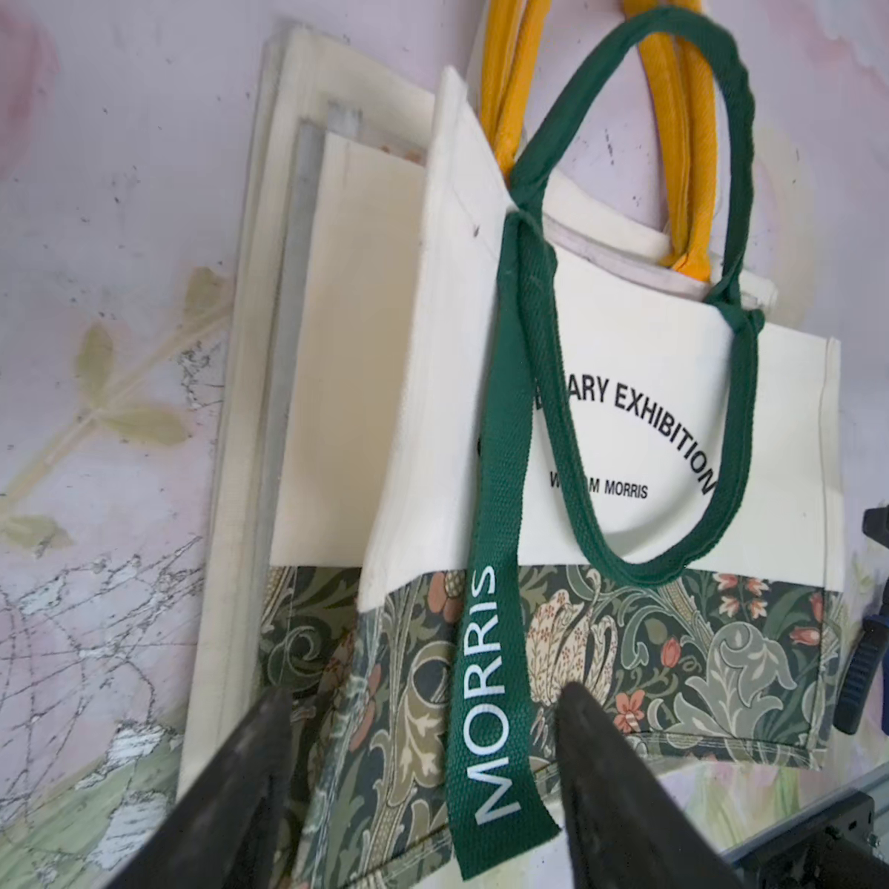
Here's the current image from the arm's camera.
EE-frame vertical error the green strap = Down by 13cm
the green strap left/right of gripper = Right
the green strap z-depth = 20cm
